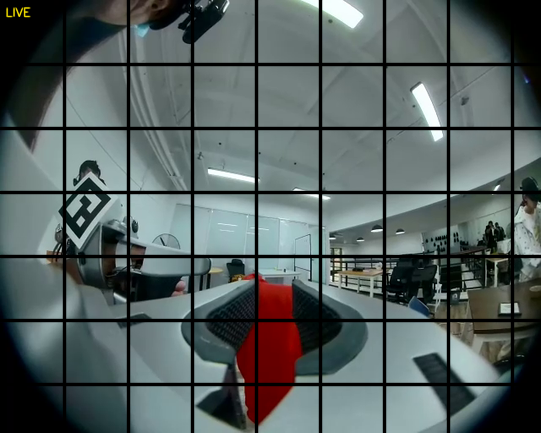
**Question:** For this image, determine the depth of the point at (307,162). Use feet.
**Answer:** 11.6 ft or so.

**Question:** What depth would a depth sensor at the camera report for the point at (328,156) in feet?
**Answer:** Around 10.4 ft.

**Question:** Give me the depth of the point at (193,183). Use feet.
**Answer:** About 11.8 ft.

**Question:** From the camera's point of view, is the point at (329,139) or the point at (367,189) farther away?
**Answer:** Looks like the point at (367,189).

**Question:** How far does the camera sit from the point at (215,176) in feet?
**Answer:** Roughly 12.7 ft.

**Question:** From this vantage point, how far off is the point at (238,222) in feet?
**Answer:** Approximately 12.4 ft.

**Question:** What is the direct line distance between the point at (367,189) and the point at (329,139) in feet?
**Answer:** 7.2 ft

